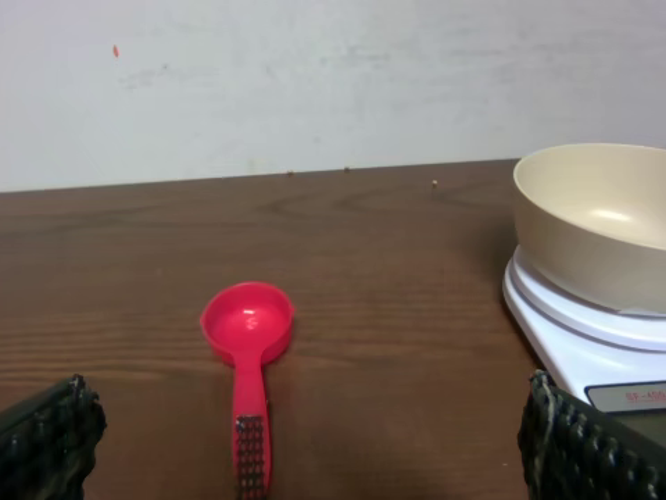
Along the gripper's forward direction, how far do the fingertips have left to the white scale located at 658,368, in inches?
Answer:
5.6 inches
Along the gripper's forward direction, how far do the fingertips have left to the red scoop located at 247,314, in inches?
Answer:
8.4 inches
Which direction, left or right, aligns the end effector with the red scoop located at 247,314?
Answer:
left
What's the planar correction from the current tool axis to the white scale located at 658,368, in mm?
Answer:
right: 211 millimetres; down: 113 millimetres
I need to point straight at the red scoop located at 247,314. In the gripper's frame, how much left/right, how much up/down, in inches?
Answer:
left: 2.0 inches; down: 4.8 inches
